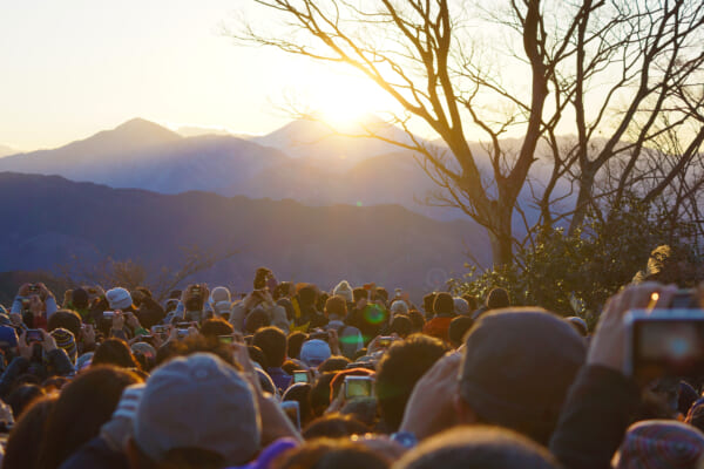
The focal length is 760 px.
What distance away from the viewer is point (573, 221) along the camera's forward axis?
13.9 meters

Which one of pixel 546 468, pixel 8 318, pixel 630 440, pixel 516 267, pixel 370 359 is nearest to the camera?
pixel 546 468

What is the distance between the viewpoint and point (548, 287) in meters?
10.3

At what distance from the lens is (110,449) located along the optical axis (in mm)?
2152

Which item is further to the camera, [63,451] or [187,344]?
[187,344]

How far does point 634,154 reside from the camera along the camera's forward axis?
578 inches

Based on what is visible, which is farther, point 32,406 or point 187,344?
point 187,344

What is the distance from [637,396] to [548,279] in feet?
28.8

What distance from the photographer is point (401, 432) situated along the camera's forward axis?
7.11 feet

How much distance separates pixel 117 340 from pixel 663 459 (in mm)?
3037

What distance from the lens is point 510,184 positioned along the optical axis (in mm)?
13070

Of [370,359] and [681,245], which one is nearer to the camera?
[370,359]

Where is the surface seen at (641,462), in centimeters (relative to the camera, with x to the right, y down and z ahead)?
(87, 68, 228)

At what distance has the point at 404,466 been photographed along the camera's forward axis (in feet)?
3.75

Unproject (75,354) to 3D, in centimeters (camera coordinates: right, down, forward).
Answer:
(-249, 108, 686)

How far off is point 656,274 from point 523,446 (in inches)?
280

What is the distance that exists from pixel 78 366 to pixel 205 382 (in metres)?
4.40

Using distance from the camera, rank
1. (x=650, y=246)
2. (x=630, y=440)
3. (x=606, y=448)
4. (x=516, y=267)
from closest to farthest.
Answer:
(x=606, y=448)
(x=630, y=440)
(x=650, y=246)
(x=516, y=267)

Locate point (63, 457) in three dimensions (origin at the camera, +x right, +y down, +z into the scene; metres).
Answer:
(-0.89, 0.69, 2.34)

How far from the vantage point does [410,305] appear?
39.6 ft

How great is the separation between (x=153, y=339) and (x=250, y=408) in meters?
5.18

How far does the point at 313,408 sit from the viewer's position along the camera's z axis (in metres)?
4.36

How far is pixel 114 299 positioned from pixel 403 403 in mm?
6807
